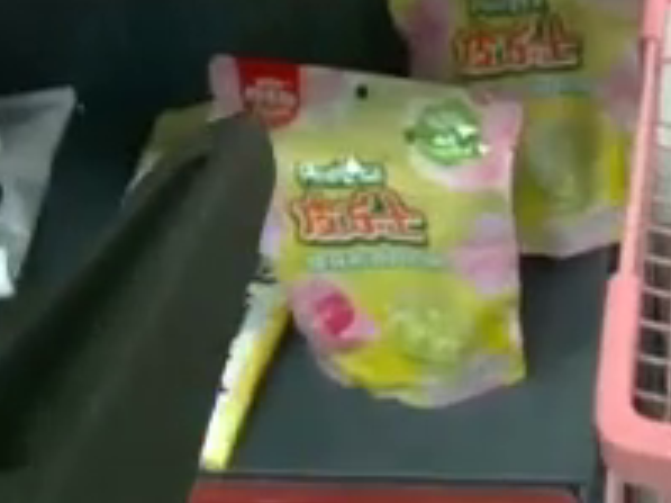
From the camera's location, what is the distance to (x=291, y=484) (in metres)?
0.664

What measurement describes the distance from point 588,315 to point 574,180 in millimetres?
88

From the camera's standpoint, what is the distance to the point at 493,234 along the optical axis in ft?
1.866

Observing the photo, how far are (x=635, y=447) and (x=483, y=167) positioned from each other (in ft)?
0.647

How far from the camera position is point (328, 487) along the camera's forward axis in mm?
660

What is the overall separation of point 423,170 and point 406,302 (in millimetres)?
91

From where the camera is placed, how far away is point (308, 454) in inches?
26.33

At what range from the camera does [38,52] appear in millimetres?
849

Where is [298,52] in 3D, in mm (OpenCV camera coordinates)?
(-23, -138, 790)

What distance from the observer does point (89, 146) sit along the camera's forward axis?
86.6 centimetres

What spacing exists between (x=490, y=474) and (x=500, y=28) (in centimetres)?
26.0

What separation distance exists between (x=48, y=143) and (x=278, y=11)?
20.3cm

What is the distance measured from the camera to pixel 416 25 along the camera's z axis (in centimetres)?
68.4

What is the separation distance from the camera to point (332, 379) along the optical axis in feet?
2.286

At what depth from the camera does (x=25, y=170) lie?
0.837 m

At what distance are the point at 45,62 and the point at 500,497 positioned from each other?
0.459 meters

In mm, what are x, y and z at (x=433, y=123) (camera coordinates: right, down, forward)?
(49, -63, 555)

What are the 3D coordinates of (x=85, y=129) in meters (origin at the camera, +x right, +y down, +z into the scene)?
(-0.176, -0.090, 0.876)
